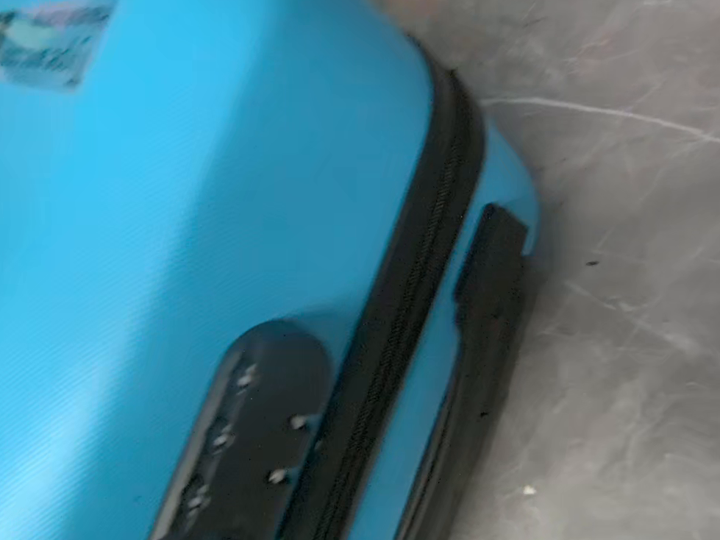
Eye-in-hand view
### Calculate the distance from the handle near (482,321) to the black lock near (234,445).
108 mm

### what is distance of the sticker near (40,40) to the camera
218 mm

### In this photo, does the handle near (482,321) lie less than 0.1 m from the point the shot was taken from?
no

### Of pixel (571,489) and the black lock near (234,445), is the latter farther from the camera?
no

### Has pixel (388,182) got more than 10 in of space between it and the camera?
no

